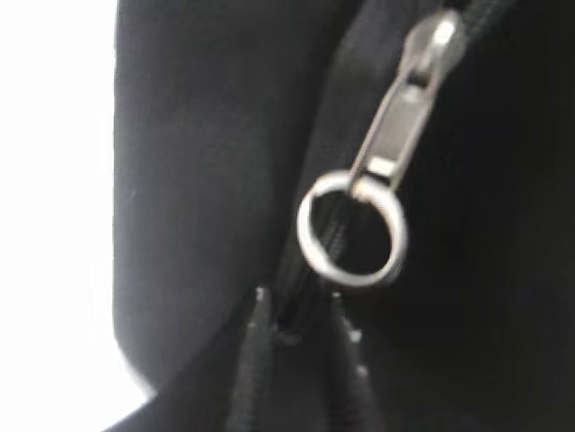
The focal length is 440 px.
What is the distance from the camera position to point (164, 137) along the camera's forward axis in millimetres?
132

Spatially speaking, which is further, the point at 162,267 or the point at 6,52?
the point at 6,52

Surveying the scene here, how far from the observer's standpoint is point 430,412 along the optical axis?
0.221ft

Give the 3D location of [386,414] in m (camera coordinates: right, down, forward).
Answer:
(0.014, 0.031, 0.066)

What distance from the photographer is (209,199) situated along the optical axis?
136mm

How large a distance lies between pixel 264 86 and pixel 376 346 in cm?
7.5

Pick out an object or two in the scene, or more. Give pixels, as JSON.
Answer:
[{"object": "silver zipper", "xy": [395, 136]}]

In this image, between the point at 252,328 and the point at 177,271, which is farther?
the point at 177,271

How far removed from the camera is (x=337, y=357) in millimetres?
84

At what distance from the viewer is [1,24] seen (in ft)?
0.844

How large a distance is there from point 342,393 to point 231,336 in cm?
2.8

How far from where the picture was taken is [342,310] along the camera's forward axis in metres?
0.102

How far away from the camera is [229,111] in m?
0.128

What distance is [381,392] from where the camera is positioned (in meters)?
0.073

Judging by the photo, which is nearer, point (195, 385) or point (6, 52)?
point (195, 385)

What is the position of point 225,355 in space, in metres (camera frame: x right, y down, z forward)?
(-0.012, 0.029, 0.083)

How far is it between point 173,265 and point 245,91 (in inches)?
2.41

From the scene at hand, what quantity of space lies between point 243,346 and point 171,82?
3.07 inches
